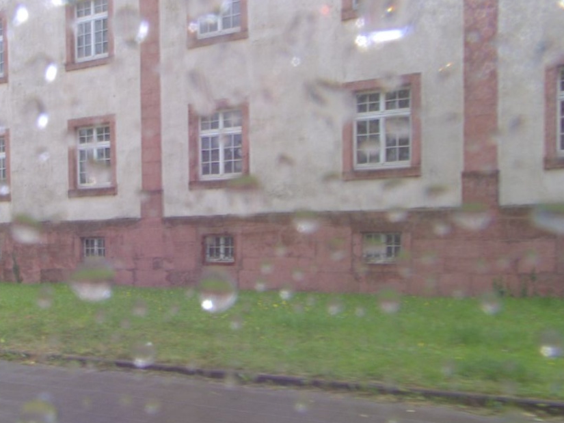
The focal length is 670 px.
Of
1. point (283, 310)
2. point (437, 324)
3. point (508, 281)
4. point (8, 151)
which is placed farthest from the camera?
point (8, 151)

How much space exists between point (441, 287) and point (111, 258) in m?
8.06

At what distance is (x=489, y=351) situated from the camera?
22.8ft

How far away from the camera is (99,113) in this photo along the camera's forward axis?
17.4 m

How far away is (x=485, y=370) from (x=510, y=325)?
8.74ft

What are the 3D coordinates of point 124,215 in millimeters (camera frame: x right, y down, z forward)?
(-4092, 81, 17086)

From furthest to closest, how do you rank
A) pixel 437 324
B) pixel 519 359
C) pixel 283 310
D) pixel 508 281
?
1. pixel 508 281
2. pixel 283 310
3. pixel 437 324
4. pixel 519 359

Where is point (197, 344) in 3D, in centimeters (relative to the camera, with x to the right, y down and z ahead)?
(-94, 141, 736)

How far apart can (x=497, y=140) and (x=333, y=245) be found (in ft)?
12.1

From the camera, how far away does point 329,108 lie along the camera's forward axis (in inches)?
602

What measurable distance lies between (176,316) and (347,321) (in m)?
2.29

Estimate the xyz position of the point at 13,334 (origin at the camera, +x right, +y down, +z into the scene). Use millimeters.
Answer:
(-3368, 1489, 7962)

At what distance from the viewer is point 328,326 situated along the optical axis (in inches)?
333

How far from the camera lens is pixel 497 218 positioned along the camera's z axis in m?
14.0

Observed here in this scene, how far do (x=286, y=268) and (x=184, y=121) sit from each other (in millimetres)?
4298

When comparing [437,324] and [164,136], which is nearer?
[437,324]

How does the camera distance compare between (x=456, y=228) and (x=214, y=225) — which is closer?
(x=456, y=228)

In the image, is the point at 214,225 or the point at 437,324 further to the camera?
the point at 214,225

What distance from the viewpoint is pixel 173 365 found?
6.39 m

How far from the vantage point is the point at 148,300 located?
11403mm

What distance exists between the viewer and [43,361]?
696 centimetres

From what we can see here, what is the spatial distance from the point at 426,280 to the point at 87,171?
9.03 metres

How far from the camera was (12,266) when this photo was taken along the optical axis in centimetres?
1833
